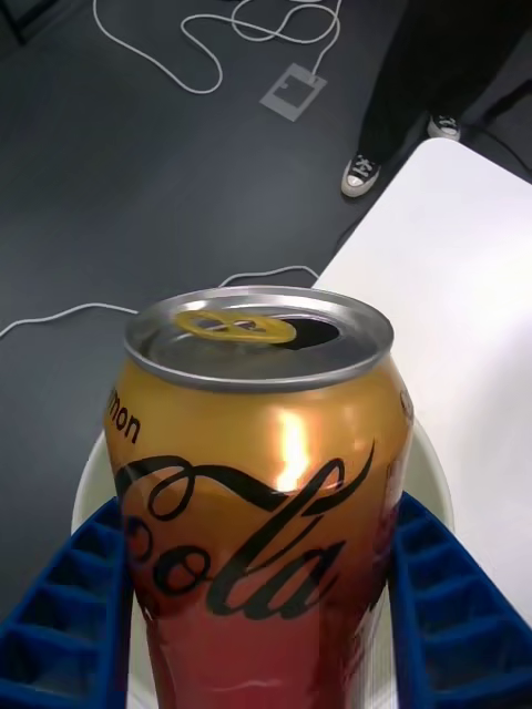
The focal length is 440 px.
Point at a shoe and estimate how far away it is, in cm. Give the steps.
Pixel: (359, 175)
Endpoints: (345, 169), (371, 186)
Size in pixels = √((371 − 345)² + (186 − 169)²) = 31 px
Physical size ≈ 10.5 cm
Distance = focal length × physical size / size in pixels = 440 × 10.5 / 31 = 149.0 cm
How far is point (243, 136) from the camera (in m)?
1.558
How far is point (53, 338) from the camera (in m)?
1.348
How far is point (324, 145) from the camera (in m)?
1.547
